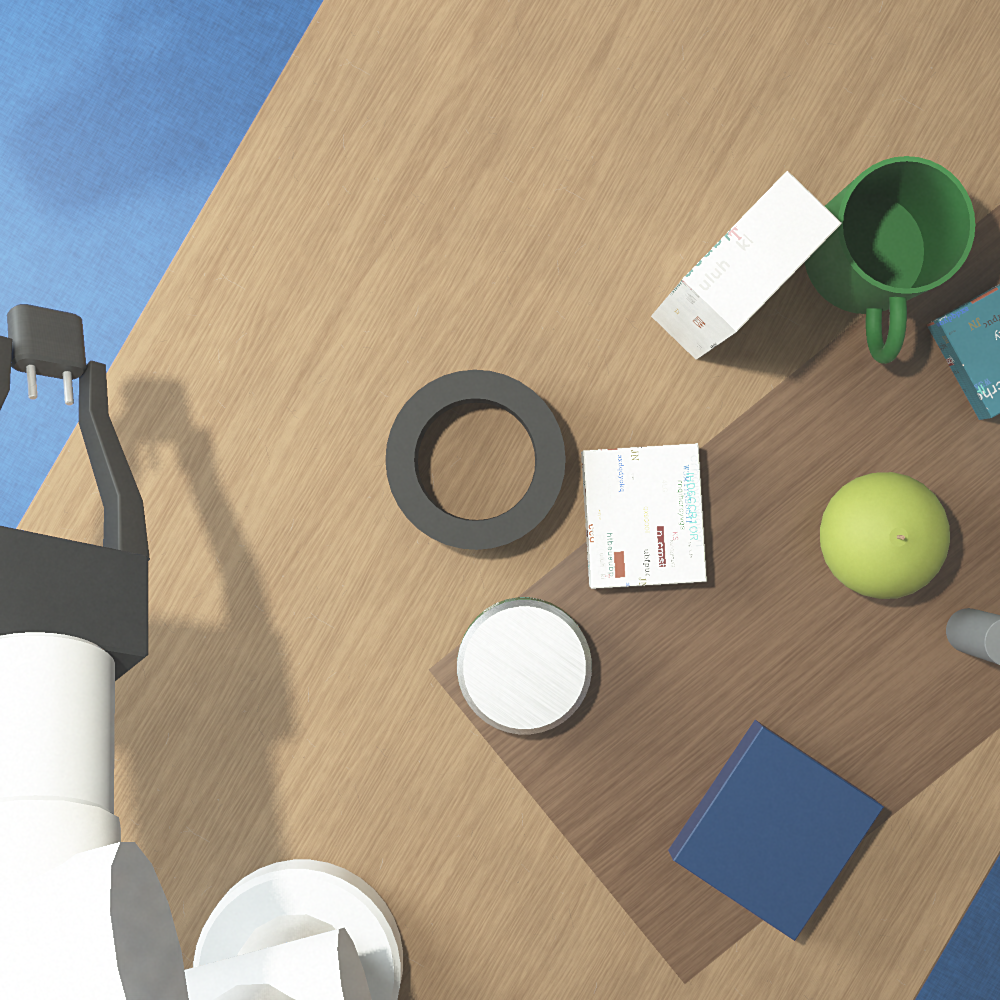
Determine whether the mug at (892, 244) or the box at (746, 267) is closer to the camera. the box
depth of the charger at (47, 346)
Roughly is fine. ~32 inches
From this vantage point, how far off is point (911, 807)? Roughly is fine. ~42 inches
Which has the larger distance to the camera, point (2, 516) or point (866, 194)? point (2, 516)
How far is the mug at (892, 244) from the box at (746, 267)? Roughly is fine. ~9 inches
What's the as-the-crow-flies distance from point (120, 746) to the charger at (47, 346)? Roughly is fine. ~14 inches
